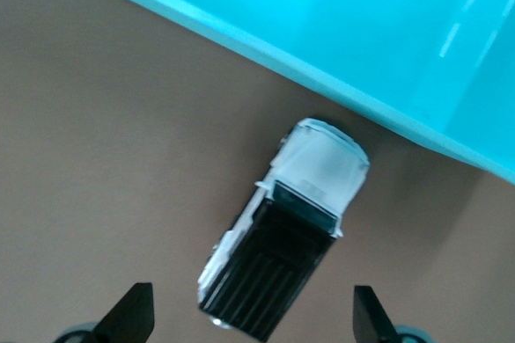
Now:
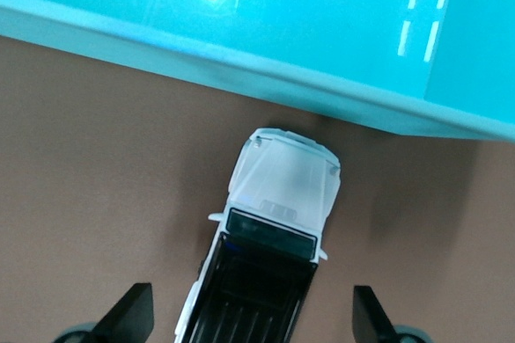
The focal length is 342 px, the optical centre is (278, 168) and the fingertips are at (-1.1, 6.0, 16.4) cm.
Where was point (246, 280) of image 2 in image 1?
[279, 238]
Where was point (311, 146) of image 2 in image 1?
[348, 143]
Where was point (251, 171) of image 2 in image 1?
[297, 154]
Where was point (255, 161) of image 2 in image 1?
[302, 146]
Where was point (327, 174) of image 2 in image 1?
[357, 169]
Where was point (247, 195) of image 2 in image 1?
[290, 173]
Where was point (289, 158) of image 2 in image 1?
[329, 150]
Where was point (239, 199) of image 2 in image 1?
[283, 174]
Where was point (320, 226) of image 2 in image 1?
[342, 209]
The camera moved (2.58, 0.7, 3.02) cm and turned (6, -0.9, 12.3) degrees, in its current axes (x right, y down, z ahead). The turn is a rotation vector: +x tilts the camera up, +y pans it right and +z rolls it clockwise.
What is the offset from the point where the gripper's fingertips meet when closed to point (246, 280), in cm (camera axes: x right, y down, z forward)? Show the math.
In image 1: (279, 238)
Lens distortion: small
Without the rotation = (279, 238) rotated by (-6, 0.9, -12.3) degrees = (304, 274)
Disparity in x = 304 − 246 = 58 px
Pixels from centre = 304 − 278 = 26 px
Depth = (focal length × move right − pixels from centre × move ahead) ÷ disparity = (342 × 2.58 − 26 × 3.02) ÷ 58 = (882.36 − 78.52) ÷ 58 = 803.84 ÷ 58 = 13.9 cm
Right of the camera = (x − centre x) × depth ÷ focal length = (246 − 278) × 13.9 ÷ 342 = -1.3 cm
Down from the camera = (y − centre y) × depth ÷ focal length = (280 − 168) × 13.9 ÷ 342 = 4.6 cm
From the fingertips = (right, down, depth) − fingertips = (-1.3, 4.6, 13.9) − (-1.1, 6.0, 16.4) = (-0.2, -1.4, -2.5) cm
Is that point where the fingertips would close? maybe
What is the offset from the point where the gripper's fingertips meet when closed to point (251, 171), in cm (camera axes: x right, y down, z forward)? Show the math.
In image 1: (297, 154)
Lens distortion: small
Without the rotation = (297, 154) rotated by (-6, 0.9, -12.3) degrees = (303, 185)
Disparity in x = 303 − 251 = 52 px
Pixels from centre = 303 − 278 = 25 px
Depth = (focal length × move right − pixels from centre × move ahead) ÷ disparity = (342 × 2.58 − 25 × 3.02) ÷ 52 = (882.36 − 75.5) ÷ 52 = 806.86 ÷ 52 = 15.5 cm
Right of the camera = (x − centre x) × depth ÷ focal length = (251 − 278) × 15.5 ÷ 342 = -1.2 cm
Down from the camera = (y − centre y) × depth ÷ focal length = (171 − 168) × 15.5 ÷ 342 = 0.1 cm
From the fingertips = (right, down, depth) − fingertips = (-1.2, 0.1, 15.5) − (-1.1, 6.0, 16.4) = (-0.1, -5.9, -0.9) cm
Is that point where the fingertips would close? no
